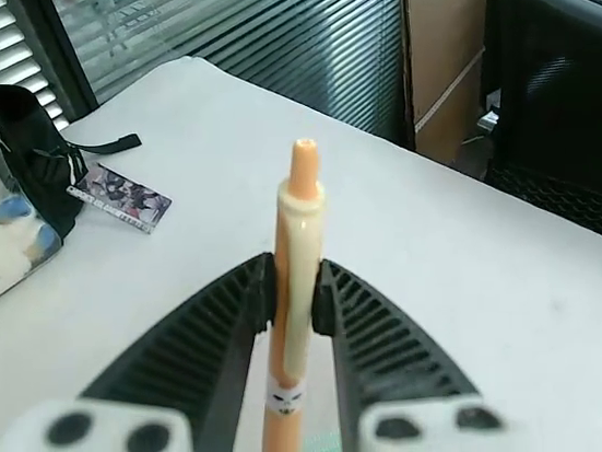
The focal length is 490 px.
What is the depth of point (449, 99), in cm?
150.6
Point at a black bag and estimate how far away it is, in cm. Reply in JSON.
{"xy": [8, 146], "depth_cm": 44.8}
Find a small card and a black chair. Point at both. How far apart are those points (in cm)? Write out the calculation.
Small card: pixel (120, 195), depth ≈ 53.9 cm
Black chair: pixel (576, 103), depth ≈ 56.1 cm
Difference in the image plane ≈ 51.9 cm
Depth difference = 56.1 - 53.9 = 2.2 cm
Straight-line distance = √(difference in the image plane² + depth difference²) = √(51.9² + 2.2²) = 51.9 cm
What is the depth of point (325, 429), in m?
0.384
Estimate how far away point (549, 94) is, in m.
0.587
